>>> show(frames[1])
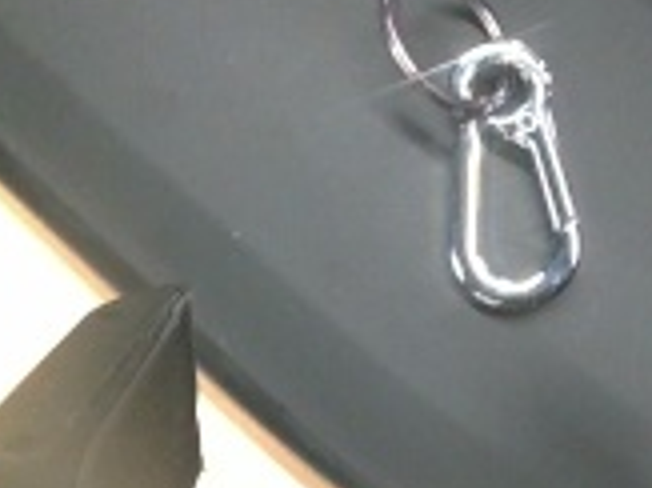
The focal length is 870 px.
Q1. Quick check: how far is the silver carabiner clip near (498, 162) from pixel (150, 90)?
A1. 6.9 cm

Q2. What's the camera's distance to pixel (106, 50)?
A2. 17.8 cm

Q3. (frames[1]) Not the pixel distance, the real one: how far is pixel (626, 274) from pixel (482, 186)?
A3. 3.1 cm

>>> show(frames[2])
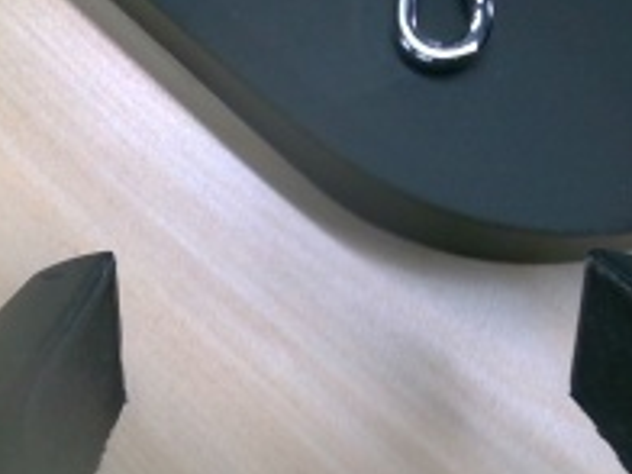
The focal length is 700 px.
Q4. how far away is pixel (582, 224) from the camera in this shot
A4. 16.4 cm

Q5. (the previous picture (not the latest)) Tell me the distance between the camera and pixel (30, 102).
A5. 17.7 cm

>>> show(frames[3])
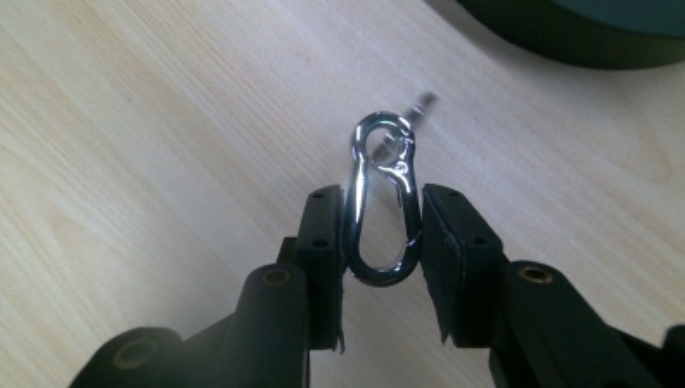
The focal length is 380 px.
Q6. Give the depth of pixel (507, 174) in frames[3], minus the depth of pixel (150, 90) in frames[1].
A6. -4.4 cm

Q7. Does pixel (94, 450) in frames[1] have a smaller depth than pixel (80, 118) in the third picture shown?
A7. Yes

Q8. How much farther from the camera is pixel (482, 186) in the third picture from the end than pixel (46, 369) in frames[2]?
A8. 9.1 cm

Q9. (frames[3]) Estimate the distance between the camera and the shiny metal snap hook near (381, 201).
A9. 11.9 cm

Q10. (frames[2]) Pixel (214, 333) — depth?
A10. 15.8 cm

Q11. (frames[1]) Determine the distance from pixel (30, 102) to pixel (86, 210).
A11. 2.6 cm

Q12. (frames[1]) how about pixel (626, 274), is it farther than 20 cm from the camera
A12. No

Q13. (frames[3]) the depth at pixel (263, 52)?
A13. 13.6 cm

